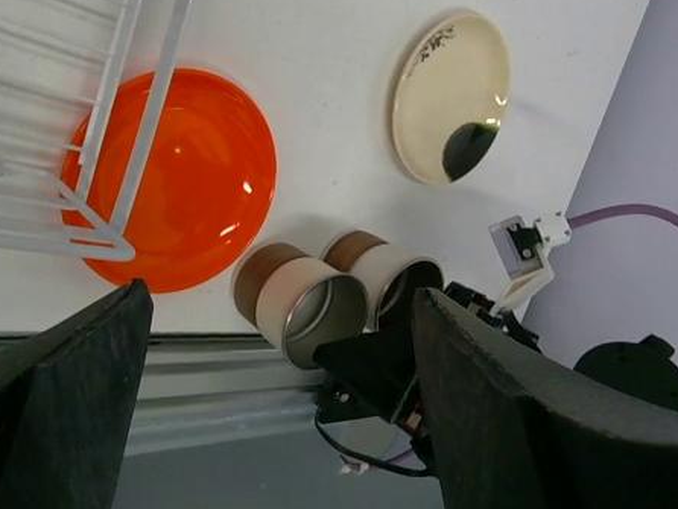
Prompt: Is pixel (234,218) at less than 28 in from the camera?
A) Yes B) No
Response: A

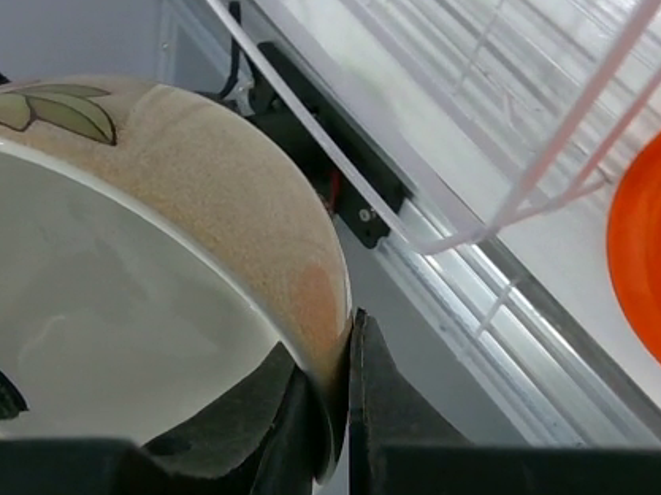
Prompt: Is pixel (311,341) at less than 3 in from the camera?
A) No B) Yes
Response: A

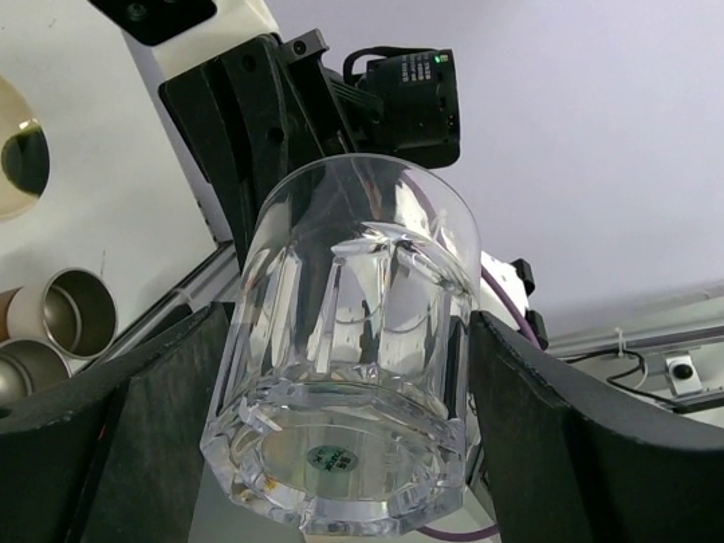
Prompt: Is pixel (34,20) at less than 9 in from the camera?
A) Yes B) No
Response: B

